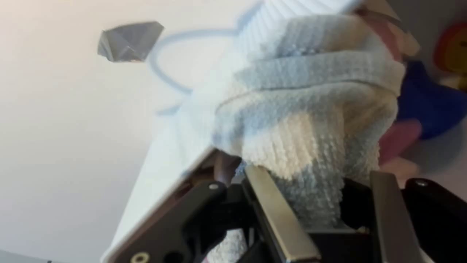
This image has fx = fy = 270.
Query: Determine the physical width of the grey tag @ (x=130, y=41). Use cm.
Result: 4.0 cm
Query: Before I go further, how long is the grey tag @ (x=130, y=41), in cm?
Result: 6.2 cm
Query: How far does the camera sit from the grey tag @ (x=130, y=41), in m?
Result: 0.286 m
